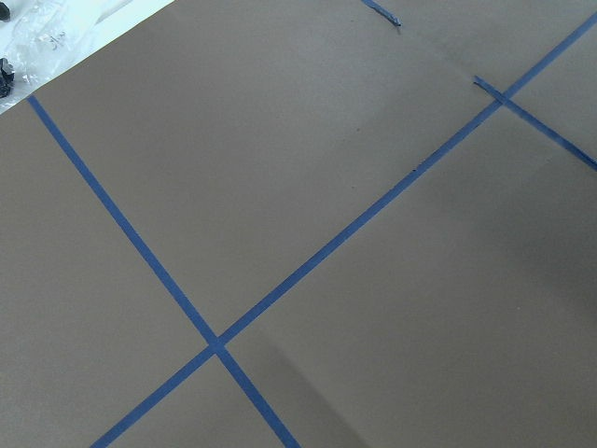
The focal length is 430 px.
Prompt: Does the surface at column 326, row 388 appear deeper in the image than the surface at column 217, row 198?
Response: no

Prompt: Depth-wise, the surface at column 298, row 332 or the surface at column 574, row 84: which comes first?
Response: the surface at column 298, row 332

Prompt: Any idea how far the surface at column 298, row 332 is from the surface at column 32, row 296?
Response: around 10.8 inches

Prompt: closer to camera: the surface at column 402, row 318 or the surface at column 255, row 143?
Response: the surface at column 402, row 318

Prompt: How far into the scene is the surface at column 32, row 296, counting from the camera?
Response: around 17.3 inches

Prompt: What is the true 3D distance from the surface at column 402, row 318 to the surface at column 217, row 198?
Response: around 8.9 inches

